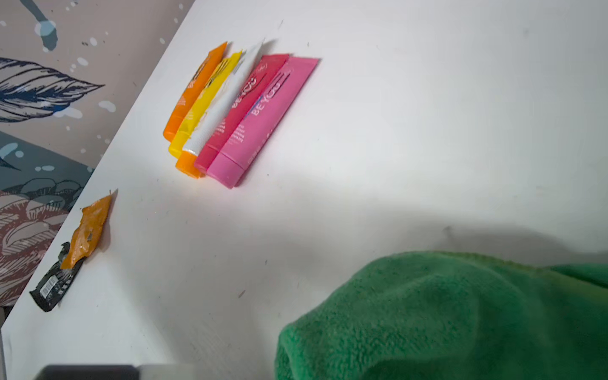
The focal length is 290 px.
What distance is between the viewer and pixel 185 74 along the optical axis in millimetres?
453

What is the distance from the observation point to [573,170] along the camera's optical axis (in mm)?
146

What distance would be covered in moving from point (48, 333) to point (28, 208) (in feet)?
0.817

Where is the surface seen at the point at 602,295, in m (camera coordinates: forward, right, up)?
(0.109, 0.119, -0.039)

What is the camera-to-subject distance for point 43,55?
0.483 meters

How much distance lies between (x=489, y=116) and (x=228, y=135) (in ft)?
0.727

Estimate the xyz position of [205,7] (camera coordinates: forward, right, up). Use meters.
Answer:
(0.509, -0.171, 0.299)

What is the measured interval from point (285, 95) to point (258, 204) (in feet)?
0.343

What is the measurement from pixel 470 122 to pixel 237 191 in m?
0.208

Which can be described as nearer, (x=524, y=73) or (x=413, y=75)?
(x=524, y=73)

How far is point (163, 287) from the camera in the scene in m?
0.294

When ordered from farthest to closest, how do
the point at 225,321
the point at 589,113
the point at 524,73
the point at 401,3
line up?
1. the point at 401,3
2. the point at 225,321
3. the point at 524,73
4. the point at 589,113

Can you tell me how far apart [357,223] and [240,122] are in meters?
0.162

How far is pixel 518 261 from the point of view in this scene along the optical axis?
14.5 centimetres

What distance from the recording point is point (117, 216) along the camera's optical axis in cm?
40.3

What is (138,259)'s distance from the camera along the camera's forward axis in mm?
337

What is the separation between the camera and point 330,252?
20.6cm

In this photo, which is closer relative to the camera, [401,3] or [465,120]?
[465,120]

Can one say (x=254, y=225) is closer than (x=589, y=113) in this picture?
No

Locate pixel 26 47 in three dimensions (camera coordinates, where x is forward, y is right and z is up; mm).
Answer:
(468, -438, 210)

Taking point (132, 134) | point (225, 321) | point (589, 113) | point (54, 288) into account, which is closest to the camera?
point (589, 113)

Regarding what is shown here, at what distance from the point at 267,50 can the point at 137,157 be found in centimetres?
24.9

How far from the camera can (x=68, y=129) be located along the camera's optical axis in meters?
0.529
